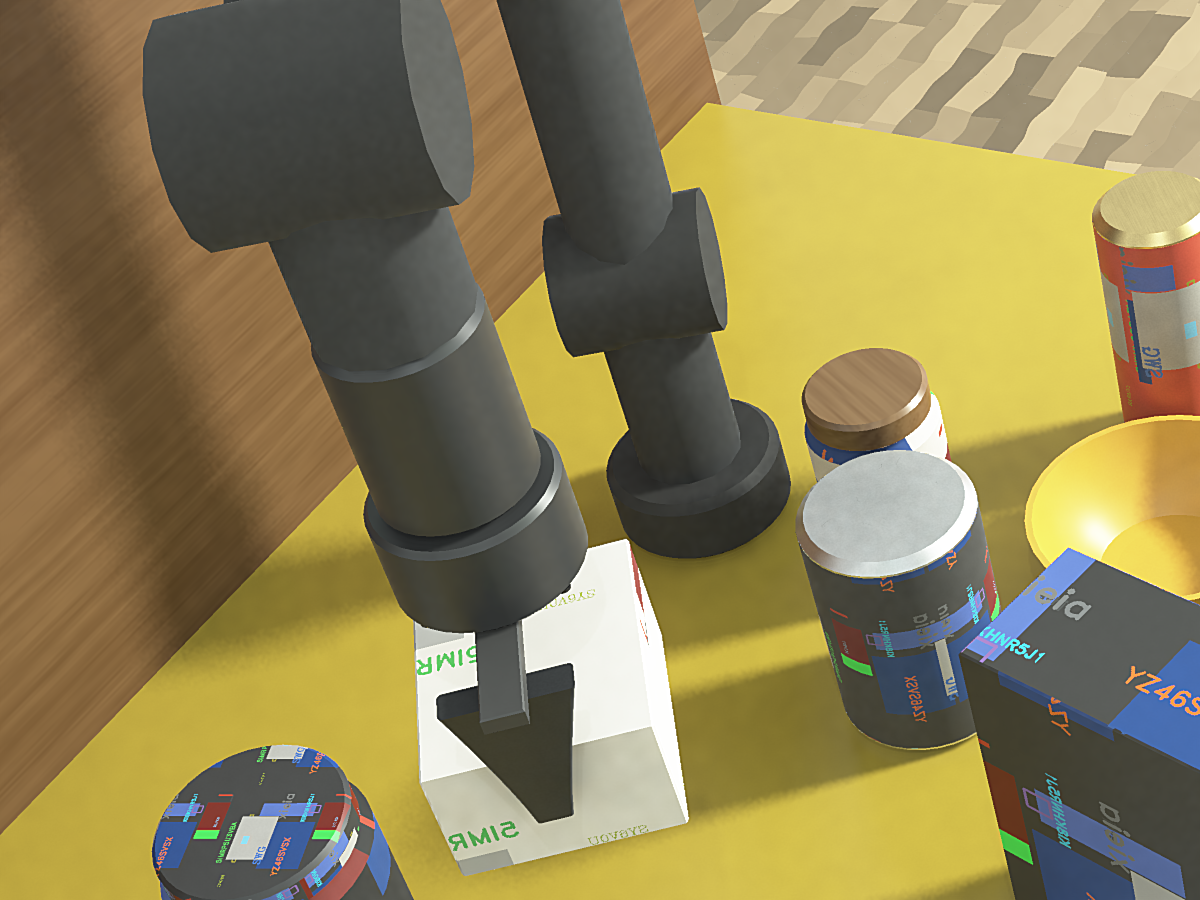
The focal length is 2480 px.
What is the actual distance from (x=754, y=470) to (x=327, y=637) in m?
0.222

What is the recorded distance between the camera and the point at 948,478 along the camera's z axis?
100.1cm

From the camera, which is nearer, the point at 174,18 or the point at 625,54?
the point at 174,18

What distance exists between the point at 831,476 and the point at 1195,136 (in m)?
1.664

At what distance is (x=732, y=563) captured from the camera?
3.807 ft

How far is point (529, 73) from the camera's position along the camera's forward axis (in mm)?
1035

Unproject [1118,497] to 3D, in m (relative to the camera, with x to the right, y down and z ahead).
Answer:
(0.231, 0.021, 1.108)

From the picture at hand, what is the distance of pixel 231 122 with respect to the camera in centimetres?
62.9

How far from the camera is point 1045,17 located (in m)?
2.807

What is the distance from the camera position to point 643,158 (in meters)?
1.058

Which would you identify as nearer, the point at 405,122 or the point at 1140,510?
the point at 405,122

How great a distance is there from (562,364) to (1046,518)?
31.9 cm

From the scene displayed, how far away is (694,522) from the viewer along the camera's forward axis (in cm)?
114.9

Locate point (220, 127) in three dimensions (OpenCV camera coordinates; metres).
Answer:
(-0.096, -0.082, 0.630)

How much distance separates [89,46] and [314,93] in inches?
19.49

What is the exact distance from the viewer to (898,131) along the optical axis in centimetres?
271.0

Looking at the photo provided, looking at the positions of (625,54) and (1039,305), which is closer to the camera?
(625,54)
